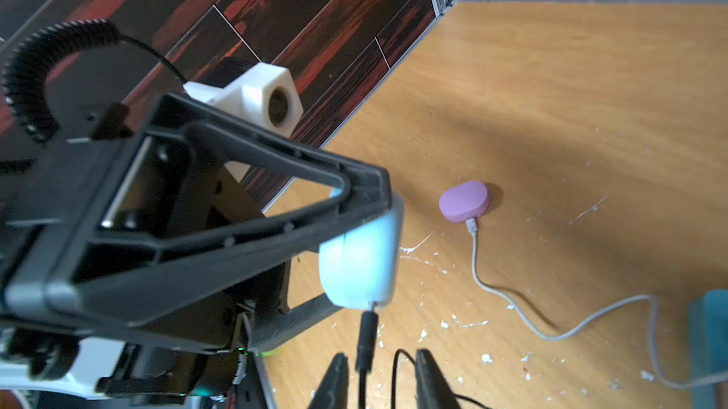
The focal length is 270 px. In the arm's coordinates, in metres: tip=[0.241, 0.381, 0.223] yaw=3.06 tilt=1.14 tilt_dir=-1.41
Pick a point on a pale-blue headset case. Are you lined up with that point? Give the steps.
Pale-blue headset case: at (360, 260)
Spot straight below the gripper: (483, 397)
Gap right in the picture ≈ 0.008 m (as if seen from straight overhead; perspective puts the point's pixel left of the landing spot)
Gap up in the picture ≈ 0.025 m
Picture right, in the arm's axes = (cos(yaw), sin(yaw)) = (cos(3.06), sin(3.06)) = (-0.997, 0.082)
Picture up, in the arm's axes = (-sin(yaw), cos(yaw)) = (-0.082, -0.997)
Move = gap right × picture right + gap up × picture up = 0.008 × (-0.997, 0.082) + 0.025 × (-0.082, -0.997) = (-0.010, -0.024) m
Target = tip + move = (0.241, 0.381) + (-0.010, -0.024) = (0.231, 0.357) m
Distance to move = √((-0.010)² + (-0.024)²) = 0.026 m
Lined up (within 0.02 m)? 0.026 ≥ 0.02, so no
